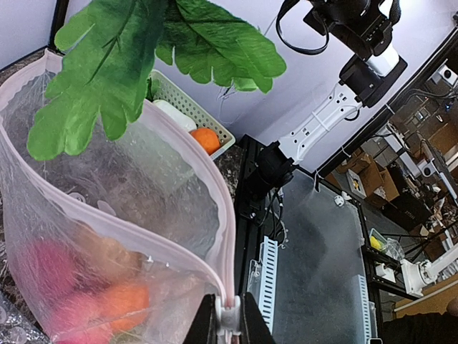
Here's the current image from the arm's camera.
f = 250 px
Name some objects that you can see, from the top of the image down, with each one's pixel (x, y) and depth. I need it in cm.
1. light green plastic basket: [169, 92]; 59.5 cm
2. white oval object: [186, 122]; 57.6 cm
3. orange fruit: [207, 138]; 55.2 cm
4. cardboard box: [359, 160]; 291.8 cm
5. cardboard box: [380, 188]; 280.5 cm

